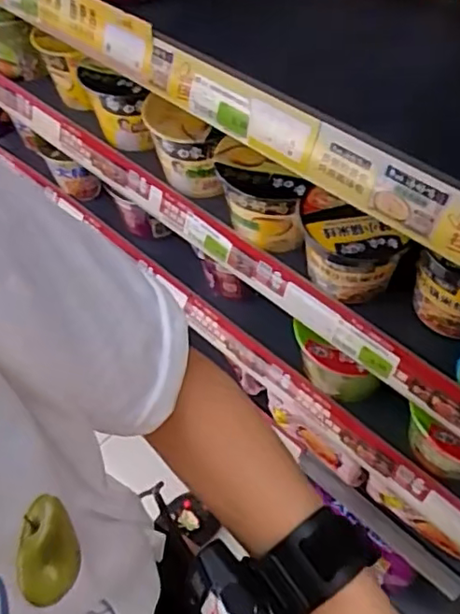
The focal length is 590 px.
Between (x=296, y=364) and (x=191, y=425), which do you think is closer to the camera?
(x=191, y=425)

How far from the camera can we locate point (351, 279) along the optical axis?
60.5 centimetres

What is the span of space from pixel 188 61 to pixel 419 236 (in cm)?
26.8

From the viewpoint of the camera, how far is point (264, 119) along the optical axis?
1.731 feet

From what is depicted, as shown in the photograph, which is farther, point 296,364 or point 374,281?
point 296,364

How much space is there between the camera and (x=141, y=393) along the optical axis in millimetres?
295

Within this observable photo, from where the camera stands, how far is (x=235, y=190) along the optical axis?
624mm

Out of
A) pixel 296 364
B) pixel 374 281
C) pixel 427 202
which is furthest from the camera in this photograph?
pixel 296 364

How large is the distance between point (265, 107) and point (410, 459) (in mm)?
494

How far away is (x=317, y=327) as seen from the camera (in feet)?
2.208

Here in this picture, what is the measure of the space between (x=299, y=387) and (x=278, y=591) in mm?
542

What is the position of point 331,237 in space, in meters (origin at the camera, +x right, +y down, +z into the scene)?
(0.097, -0.067, 0.565)

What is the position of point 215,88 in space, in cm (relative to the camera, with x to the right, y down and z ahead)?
(-1.4, -20.5, 54.3)

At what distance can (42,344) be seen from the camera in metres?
0.245

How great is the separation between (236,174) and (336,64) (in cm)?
16.7

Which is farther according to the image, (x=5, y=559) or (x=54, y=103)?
(x=54, y=103)

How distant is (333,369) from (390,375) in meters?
0.116

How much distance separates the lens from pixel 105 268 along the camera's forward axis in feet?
0.963

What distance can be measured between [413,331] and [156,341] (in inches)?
16.07

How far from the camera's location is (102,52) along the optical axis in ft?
2.060

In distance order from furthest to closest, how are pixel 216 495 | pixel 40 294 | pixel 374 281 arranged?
1. pixel 374 281
2. pixel 216 495
3. pixel 40 294

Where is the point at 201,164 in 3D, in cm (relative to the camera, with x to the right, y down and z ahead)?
(-3.5, -17.3, 70.5)

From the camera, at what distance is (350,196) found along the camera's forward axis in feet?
1.611
